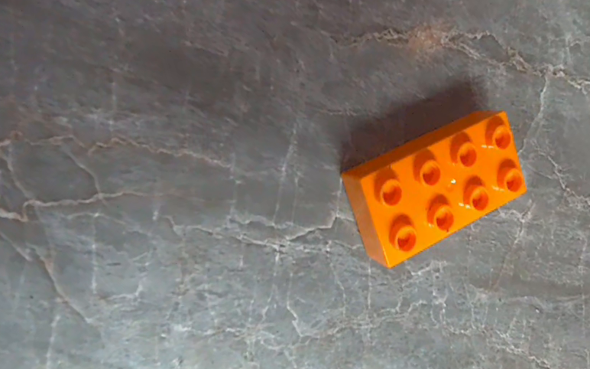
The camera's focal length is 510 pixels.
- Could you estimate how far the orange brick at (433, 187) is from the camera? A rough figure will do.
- ~177 mm
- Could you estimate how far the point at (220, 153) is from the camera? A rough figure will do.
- ~178 mm
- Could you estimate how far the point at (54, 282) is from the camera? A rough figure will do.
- ~170 mm
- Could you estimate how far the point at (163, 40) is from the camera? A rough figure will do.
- ~170 mm
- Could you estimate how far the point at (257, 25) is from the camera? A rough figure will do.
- ~176 mm
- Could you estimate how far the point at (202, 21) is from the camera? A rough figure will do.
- ~172 mm
